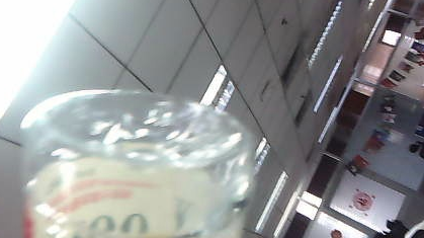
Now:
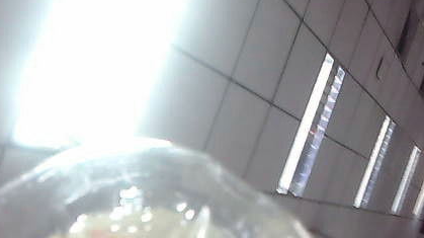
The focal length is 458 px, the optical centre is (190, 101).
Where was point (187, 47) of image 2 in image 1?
[85, 21]
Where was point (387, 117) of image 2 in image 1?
[263, 139]
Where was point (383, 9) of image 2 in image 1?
[276, 36]
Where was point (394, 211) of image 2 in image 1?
[256, 229]
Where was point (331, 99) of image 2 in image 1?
[218, 110]
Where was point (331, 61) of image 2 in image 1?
[224, 73]
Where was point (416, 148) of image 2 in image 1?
[284, 173]
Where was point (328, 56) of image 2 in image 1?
[222, 68]
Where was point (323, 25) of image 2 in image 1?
[222, 37]
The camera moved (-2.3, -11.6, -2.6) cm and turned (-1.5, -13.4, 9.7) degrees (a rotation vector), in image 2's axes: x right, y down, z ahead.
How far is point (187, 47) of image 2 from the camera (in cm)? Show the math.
In image 1: (85, 21)
Lens distortion: small
With the camera's turn undone = (85, 21) rotated by (1.5, 13.4, -9.7) degrees = (181, 21)
Shift in y = 21 - 47 = -26 px
Pixels from centre = 21 - 101 = -80 px
Depth = (focal length * move down - pixels from centre * move ahead) / shift = (458 * (-11.6) - (-80) * (-2.6)) / (-26) = (-5312.8 - 208) / (-26) = -5520.8 / (-26) = 212.3 cm
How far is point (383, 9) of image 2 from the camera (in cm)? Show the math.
In image 1: (276, 36)
Lens distortion: small
With the camera's turn undone = (276, 36) rotated by (1.5, 13.4, -9.7) degrees = (380, -6)
Shift in y = -6 - 9 = -15 px
Pixels from centre = -6 - 101 = -107 px
Depth = (focal length * move down - pixels from centre * move ahead) / shift = (458 * (-11.6) - (-107) * (-2.6)) / (-15) = (-5312.8 - 278.2) / (-15) = -5591 / (-15) = 372.7 cm
